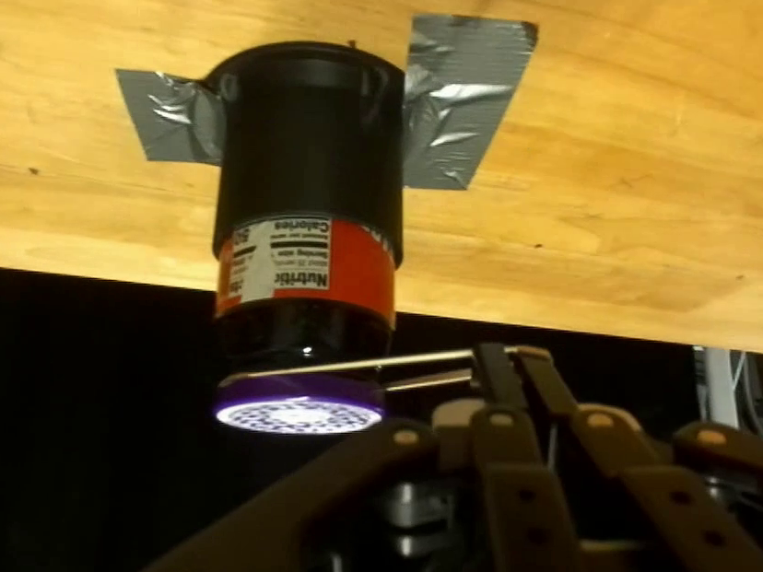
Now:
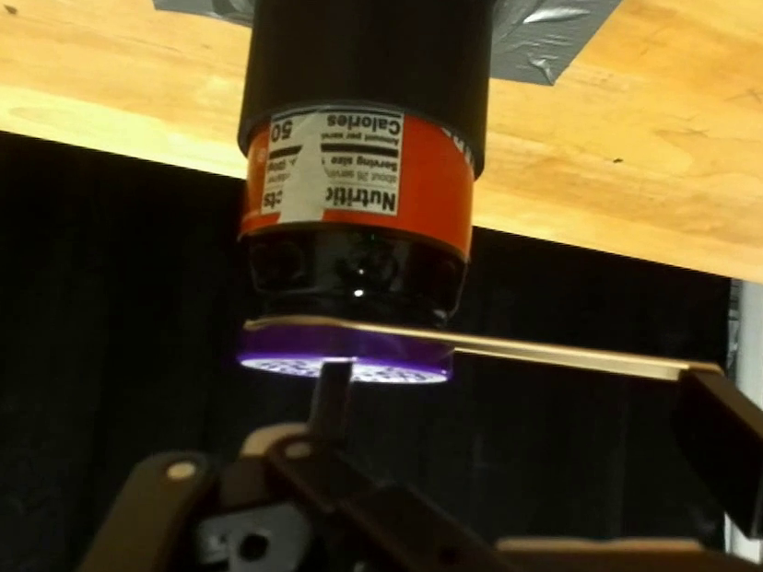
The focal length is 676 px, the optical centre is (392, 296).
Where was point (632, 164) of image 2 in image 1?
[551, 247]
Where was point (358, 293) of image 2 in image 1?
[306, 350]
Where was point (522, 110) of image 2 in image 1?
[448, 211]
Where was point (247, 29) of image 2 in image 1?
[218, 168]
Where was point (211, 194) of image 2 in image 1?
[202, 314]
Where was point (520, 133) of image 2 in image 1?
[452, 230]
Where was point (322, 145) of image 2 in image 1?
[271, 244]
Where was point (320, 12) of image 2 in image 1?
[266, 152]
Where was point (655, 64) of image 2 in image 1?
[540, 166]
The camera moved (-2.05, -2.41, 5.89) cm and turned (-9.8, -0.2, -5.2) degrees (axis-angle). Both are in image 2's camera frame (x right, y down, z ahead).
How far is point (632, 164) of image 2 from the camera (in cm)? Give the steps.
Same point in image 1: (551, 247)
Lens distortion: small
Without the rotation = (551, 247) rotated by (9.8, 0.2, 5.2) degrees = (567, 144)
Disparity in x = 567 - 632 = -65 px
Pixels from centre = 567 - 392 = 175 px
Depth = (focal length * move right - pixels from centre * move ahead) / disparity = (676 * (-2.05) - 175 * 5.89) / (-65) = (-1385.8 - 1030.75) / (-65) = -2416.55 / (-65) = 37.2 cm
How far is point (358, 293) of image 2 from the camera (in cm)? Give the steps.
Same point in image 1: (306, 350)
Lens distortion: small
Without the rotation = (306, 350) rotated by (9.8, 0.2, 5.2) degrees = (309, 226)
Disparity in y = 226 - 293 = -67 px
Pixels from centre = 226 - 296 = -70 px
Depth = (focal length * move down - pixels from centre * move ahead) / disparity = (676 * (-2.41) - (-70) * 5.89) / (-67) = (-1629.16 - (-412.3)) / (-67) = -1216.86 / (-67) = 18.2 cm
